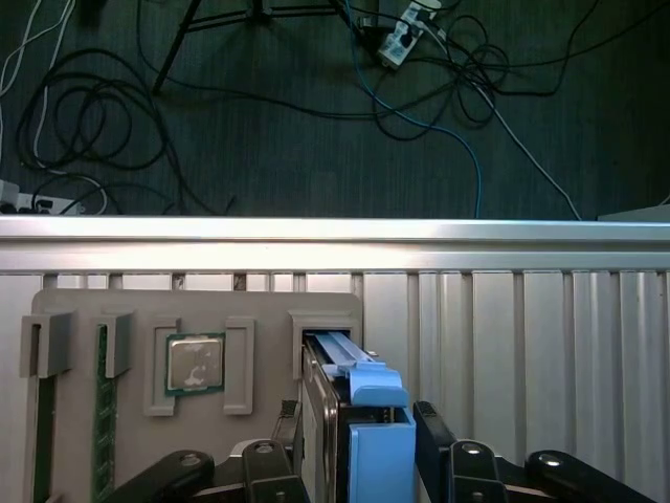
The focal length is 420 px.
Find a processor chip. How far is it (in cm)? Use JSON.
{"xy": [194, 358], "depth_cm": 25.5}
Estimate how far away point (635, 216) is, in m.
1.172
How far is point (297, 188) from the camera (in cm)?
113.0
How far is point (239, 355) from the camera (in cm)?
26.0
